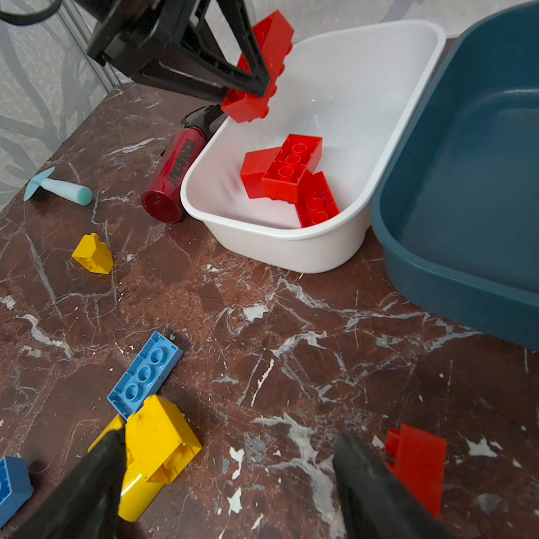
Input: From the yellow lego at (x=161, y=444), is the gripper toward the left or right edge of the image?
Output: Right
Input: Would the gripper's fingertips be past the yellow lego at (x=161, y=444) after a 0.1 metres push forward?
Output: Yes
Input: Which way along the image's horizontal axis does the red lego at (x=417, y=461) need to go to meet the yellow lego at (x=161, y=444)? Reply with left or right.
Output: Left
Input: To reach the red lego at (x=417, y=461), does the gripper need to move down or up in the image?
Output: Down
